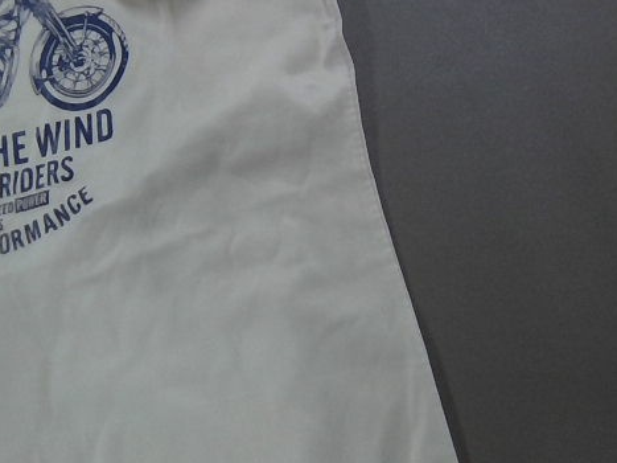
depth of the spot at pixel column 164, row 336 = 270 millimeters
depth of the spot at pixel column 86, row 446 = 267 millimeters
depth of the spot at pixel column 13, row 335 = 281 millimeters
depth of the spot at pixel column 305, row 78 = 277 millimeters
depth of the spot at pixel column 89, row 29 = 304 millimeters
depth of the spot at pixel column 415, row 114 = 265 millimeters
